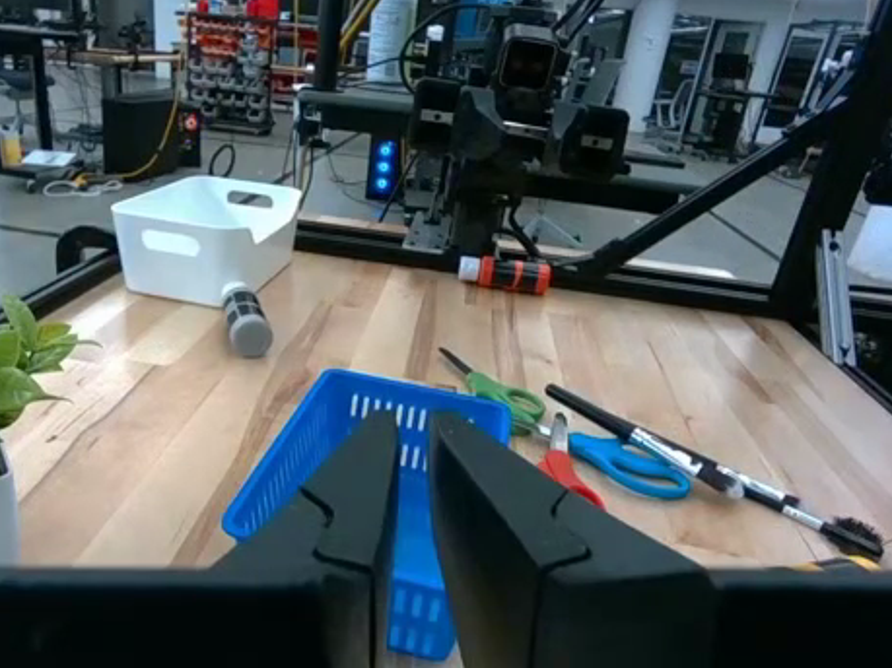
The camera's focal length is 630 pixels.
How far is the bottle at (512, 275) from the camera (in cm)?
70.0
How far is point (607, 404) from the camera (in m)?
0.49
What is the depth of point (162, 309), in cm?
58.6
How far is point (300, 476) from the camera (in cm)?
33.5
